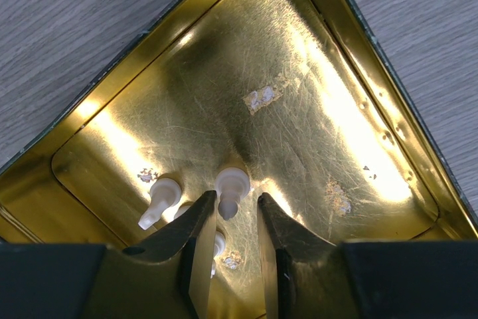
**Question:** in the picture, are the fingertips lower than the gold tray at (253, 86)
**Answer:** Yes

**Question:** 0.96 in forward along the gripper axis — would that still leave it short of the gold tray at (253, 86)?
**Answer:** Yes

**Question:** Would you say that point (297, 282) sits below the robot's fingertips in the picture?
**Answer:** Yes

